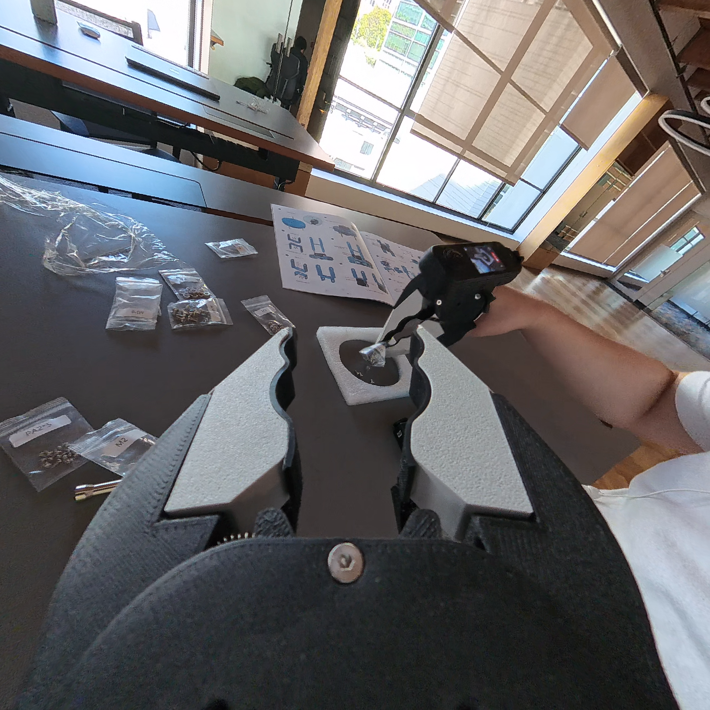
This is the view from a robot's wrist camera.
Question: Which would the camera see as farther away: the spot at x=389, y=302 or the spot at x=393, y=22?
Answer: The spot at x=393, y=22 lies farther out.

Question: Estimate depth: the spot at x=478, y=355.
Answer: Close to 0.54 m.

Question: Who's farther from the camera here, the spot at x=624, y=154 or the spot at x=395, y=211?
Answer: Looks like the spot at x=624, y=154.

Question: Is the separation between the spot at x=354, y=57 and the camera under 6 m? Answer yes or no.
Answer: yes

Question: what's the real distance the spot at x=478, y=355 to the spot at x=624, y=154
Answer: It comes to 6.74 m.

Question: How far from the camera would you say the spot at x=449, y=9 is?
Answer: Roughly 2.79 m from the viewpoint.

